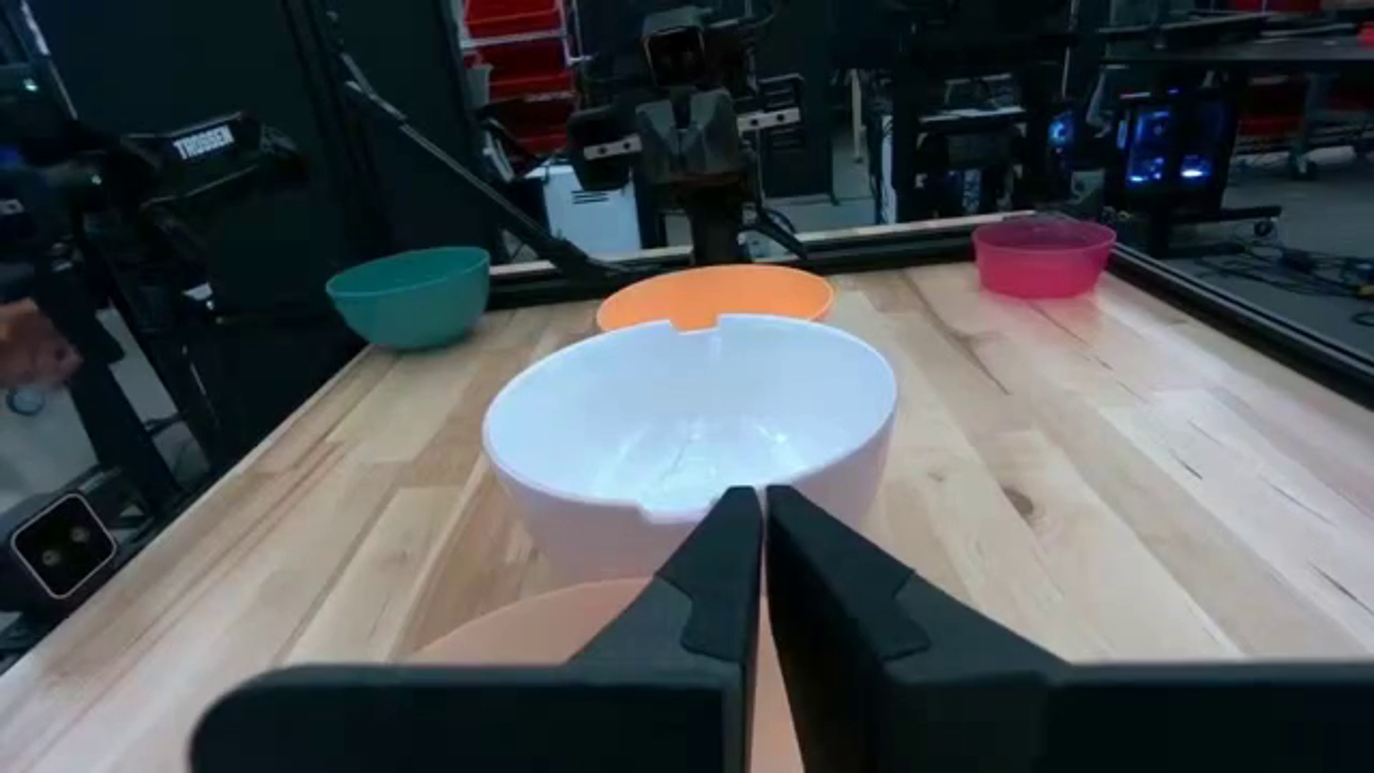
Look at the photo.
(1) Ignore everything else; how wide is the teal green bowl? In m, please.
Solution: Best guess: 0.130 m.
(2) Depth estimate for the teal green bowl, please. In m, please.
Solution: Depth: 0.607 m.
